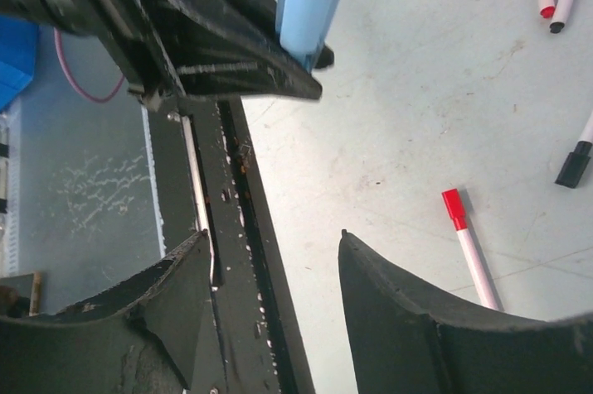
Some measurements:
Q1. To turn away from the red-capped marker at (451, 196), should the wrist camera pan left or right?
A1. left

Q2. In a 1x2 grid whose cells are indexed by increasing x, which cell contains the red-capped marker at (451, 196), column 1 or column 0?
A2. column 1

